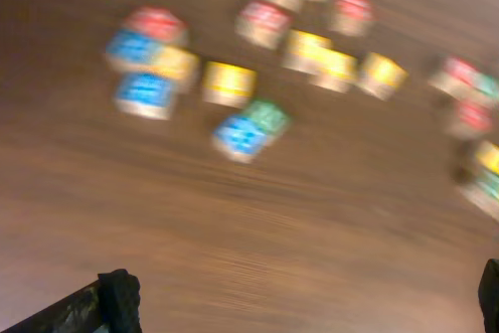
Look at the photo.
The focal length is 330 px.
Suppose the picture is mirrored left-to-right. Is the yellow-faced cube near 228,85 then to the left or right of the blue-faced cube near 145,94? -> left
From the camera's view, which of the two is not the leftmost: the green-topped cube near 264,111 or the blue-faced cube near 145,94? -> the green-topped cube
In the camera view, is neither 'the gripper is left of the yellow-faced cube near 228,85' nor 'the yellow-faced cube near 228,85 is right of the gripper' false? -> no
